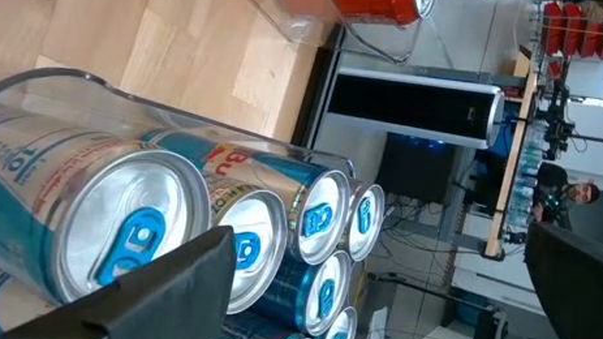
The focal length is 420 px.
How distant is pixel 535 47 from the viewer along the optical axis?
490.2cm

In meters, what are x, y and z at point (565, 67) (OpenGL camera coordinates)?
(3.090, 1.198, -4.677)

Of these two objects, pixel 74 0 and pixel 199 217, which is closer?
pixel 199 217

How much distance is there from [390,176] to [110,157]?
2.96 m

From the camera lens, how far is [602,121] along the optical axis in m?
3.86

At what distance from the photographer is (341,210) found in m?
0.24

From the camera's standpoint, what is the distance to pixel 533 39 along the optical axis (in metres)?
4.89

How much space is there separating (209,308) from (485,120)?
3.563 feet

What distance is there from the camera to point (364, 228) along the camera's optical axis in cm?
27.4

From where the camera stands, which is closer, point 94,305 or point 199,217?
point 94,305

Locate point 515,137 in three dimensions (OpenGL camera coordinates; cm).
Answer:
(148.7, 22.3, -282.2)

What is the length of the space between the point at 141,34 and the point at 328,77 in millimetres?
212

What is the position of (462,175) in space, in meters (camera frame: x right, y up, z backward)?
(1.187, -0.042, -3.015)

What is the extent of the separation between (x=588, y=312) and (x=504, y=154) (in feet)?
10.84

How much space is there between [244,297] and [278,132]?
249 mm

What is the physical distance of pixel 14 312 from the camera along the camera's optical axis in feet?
0.66

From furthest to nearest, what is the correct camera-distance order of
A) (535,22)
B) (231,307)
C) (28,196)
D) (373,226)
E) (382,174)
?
(535,22)
(382,174)
(373,226)
(231,307)
(28,196)

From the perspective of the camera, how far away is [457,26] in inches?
133.09

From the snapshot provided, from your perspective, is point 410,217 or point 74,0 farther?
point 410,217

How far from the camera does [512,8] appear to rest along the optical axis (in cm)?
407.5

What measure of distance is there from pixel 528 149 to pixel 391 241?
3.973ft

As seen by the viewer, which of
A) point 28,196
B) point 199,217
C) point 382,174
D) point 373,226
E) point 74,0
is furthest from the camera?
point 382,174

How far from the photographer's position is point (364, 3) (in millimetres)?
317
